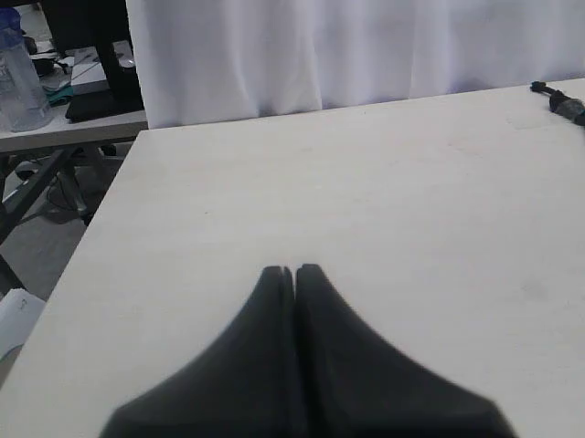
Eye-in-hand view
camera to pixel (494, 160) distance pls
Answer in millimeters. approximately 504 millimeters
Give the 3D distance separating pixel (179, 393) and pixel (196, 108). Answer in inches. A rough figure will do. approximately 25 inches
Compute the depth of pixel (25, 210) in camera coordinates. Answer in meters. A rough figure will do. approximately 1.03 meters
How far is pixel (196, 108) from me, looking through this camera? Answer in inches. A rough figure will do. approximately 26 inches
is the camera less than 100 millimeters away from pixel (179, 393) yes
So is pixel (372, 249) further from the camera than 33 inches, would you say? no
